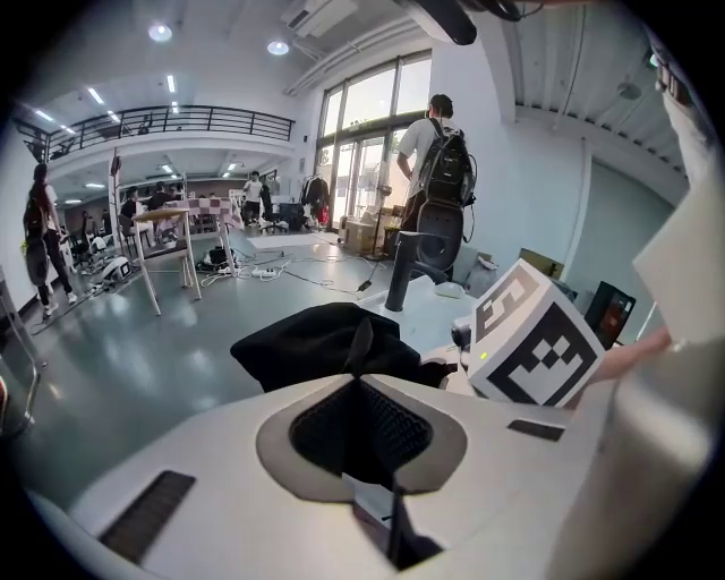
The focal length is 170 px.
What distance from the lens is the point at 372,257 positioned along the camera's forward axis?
2.639 m

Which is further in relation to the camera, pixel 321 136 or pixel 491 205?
pixel 321 136

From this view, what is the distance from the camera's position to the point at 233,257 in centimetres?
170.9

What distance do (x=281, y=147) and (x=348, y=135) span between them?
255.1 centimetres

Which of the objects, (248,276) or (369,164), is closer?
(248,276)

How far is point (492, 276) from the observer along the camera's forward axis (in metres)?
1.509

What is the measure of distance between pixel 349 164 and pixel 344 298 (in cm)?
377.6

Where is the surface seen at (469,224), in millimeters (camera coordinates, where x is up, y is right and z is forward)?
(929, 1569, 2104)

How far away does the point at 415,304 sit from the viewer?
1.454ft

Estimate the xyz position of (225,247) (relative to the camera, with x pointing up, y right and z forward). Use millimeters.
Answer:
(393, -1234, 1324)

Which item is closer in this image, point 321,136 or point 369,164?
point 369,164

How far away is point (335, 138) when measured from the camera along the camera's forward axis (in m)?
3.531

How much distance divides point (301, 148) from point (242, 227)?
4781mm

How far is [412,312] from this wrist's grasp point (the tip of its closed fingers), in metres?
0.330

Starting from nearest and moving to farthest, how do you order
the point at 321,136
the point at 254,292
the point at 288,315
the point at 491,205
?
1. the point at 288,315
2. the point at 254,292
3. the point at 491,205
4. the point at 321,136

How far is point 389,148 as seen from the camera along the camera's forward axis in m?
2.839

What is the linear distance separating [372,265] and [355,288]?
810mm

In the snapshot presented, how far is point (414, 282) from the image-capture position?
0.543 m

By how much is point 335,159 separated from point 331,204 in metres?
1.211

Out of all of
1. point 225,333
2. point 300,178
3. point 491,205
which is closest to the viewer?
point 225,333

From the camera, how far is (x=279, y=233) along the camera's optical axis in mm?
3727

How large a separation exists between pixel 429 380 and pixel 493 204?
2690 mm

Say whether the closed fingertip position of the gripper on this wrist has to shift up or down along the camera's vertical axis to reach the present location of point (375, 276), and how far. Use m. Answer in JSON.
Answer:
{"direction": "up", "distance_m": 0.203}

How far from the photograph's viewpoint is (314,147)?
13.303 feet

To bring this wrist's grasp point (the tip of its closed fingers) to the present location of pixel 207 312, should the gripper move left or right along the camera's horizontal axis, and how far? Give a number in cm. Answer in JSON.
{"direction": "left", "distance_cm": 105.5}

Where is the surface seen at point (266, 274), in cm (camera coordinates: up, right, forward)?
(14.8, -90.4, 154.9)

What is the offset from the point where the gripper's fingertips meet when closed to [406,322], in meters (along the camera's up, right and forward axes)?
(-0.022, 0.100, 0.274)
